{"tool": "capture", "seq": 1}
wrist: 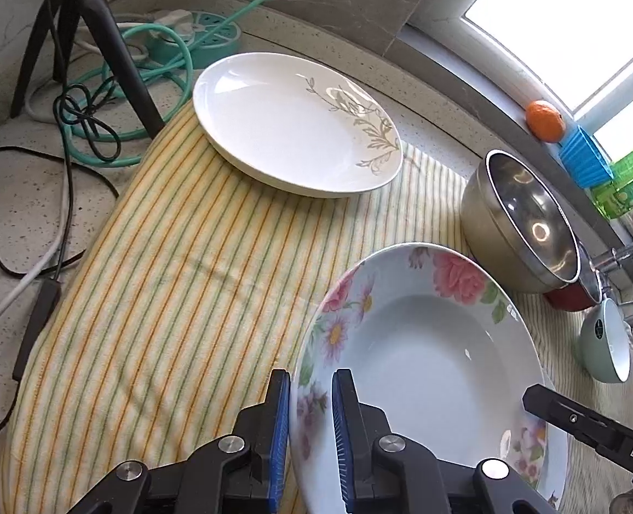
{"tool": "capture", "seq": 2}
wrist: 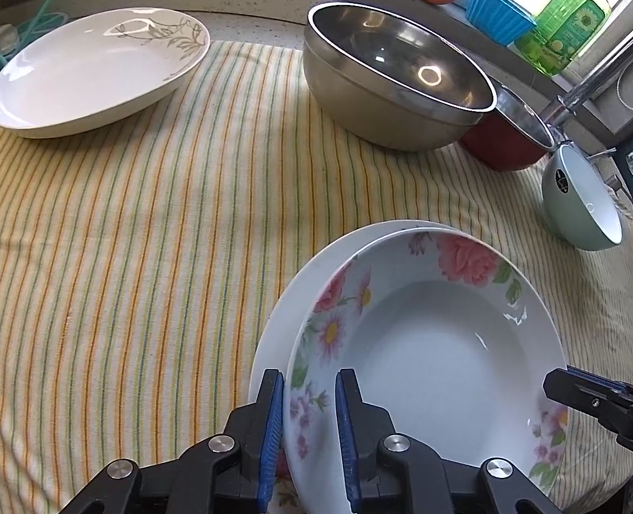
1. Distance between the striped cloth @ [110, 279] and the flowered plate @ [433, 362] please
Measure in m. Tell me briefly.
Somewhere around 0.172 meters.
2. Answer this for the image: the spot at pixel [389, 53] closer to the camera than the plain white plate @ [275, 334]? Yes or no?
No
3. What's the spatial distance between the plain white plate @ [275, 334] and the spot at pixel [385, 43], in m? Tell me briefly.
Estimated: 0.247 meters.
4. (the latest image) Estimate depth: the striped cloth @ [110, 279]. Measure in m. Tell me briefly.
Approximately 0.146 meters.
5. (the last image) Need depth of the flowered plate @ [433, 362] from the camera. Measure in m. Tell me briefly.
Close to 0.164 meters.
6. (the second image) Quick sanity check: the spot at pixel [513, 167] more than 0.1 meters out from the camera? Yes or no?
Yes
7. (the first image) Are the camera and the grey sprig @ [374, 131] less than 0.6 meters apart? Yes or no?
Yes
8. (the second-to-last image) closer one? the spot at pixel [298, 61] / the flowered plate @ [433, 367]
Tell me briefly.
Should be the flowered plate @ [433, 367].
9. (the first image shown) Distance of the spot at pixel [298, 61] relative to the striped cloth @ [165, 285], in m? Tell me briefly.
0.248 meters
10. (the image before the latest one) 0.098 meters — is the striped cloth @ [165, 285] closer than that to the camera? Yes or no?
No
